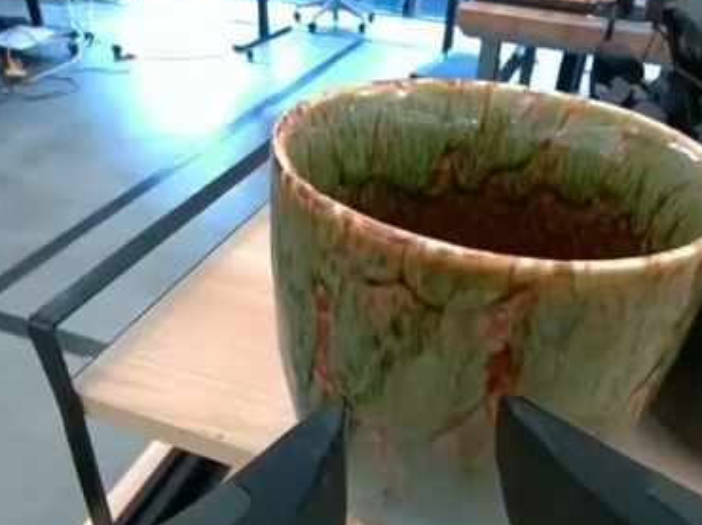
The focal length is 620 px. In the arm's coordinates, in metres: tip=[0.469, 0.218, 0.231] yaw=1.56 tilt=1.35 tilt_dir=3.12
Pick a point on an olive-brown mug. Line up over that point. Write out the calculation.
Olive-brown mug: at (499, 313)
Spot straight below the gripper: (419, 425)
Error right in the picture ≈ 0.011 m
Error up in the picture ≈ 0.001 m
Picture right, in the arm's axes = (cos(yaw), sin(yaw)) = (cos(1.56), sin(1.56)) = (0.011, 1.000)
Picture up, in the arm's axes = (-sin(yaw), cos(yaw)) = (-1.000, 0.011)
Move = error right × picture right + error up × picture up = 0.011 × (0.011, 1.000) + 0.001 × (-1.000, 0.011) = (-0.001, 0.011) m
New position = tip + move = (0.469, 0.218) + (-0.001, 0.011) = (0.468, 0.229) m
Length of the move = √((-0.001)² + 0.011²) = 0.011 m
Lined up before moving (within 0.02 m)? 0.011 < 0.02, so yes
